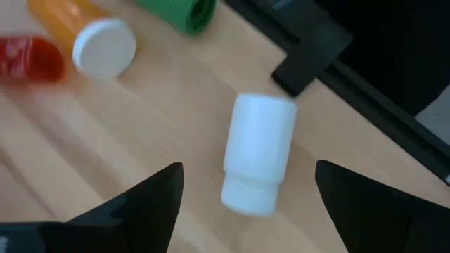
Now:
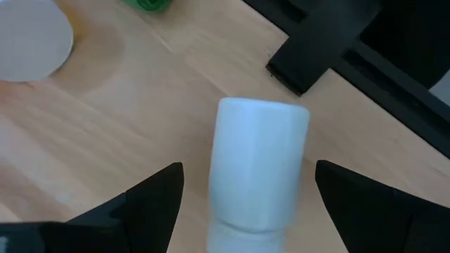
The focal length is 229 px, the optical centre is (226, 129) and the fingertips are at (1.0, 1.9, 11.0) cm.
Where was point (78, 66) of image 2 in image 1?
[136, 70]
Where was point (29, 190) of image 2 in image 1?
[94, 159]
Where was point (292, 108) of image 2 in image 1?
[284, 103]
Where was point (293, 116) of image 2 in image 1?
[284, 108]
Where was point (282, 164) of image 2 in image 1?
[275, 141]
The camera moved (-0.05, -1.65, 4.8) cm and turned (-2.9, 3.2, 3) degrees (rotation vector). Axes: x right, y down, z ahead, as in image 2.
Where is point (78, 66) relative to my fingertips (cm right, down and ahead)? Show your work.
In image 1: (136, 70)
Lens distortion: small
Corrected for the turn = (136, 70) rotated by (2.9, -3.2, -3) degrees = (116, 61)
Shift in x = 116 - 78 = 38 px
Pixels from centre = 116 - 226 = -110 px
Depth = (focal length * move right - pixels from centre * move ahead) / shift = (229 * (-0.05) - (-110) * 4.8) / 38 = (-11.45 - (-528)) / 38 = 516.55 / 38 = 13.6 cm
Right of the camera: about -9.0 cm
Down from the camera: about -3.8 cm
From the fingertips = (right, down, depth) - fingertips = (-9.0, -3.8, 13.6) - (1.0, 1.9, 11.0) = (-10.0, -5.7, 2.6) cm
Is that point where the fingertips would close? no
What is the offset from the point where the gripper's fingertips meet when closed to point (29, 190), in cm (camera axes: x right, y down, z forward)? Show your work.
In image 1: (94, 159)
Lens distortion: small
Corrected for the turn = (94, 159) rotated by (2.9, -3.2, -3) degrees = (79, 155)
Shift in x = 79 - 29 = 50 px
Pixels from centre = 79 - 226 = -147 px
Depth = (focal length * move right - pixels from centre * move ahead) / shift = (229 * (-0.05) - (-147) * 4.8) / 50 = (-11.45 - (-705.6)) / 50 = 694.15 / 50 = 13.9 cm
Right of the camera: about -12.2 cm
Down from the camera: about 3.8 cm
From the fingertips = (right, down, depth) - fingertips = (-12.2, 3.8, 13.9) - (1.0, 1.9, 11.0) = (-13.2, 1.9, 2.9) cm
Is that point where the fingertips would close? no
